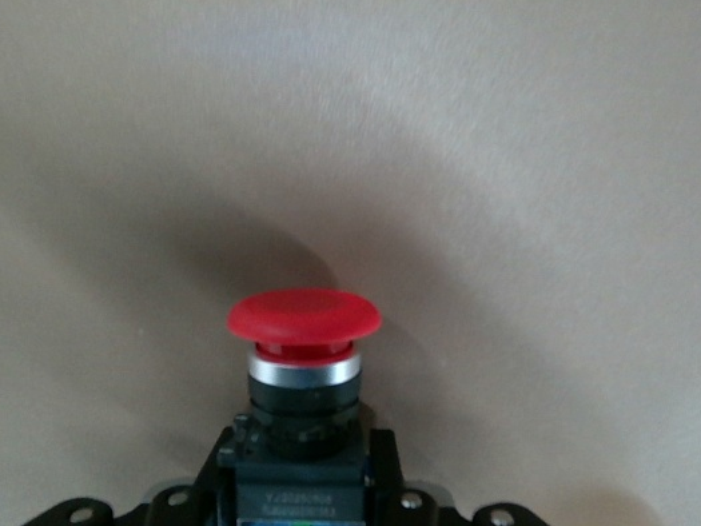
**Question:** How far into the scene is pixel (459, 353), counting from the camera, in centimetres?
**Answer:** 15.2 centimetres

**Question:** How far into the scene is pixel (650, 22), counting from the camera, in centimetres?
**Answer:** 13.5 centimetres

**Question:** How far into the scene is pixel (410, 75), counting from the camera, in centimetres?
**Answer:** 13.7 centimetres

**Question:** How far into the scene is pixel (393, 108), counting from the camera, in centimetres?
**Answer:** 13.9 centimetres

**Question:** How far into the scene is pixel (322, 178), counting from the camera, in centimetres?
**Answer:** 14.2 centimetres

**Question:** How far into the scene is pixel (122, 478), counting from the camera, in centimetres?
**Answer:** 16.0 centimetres

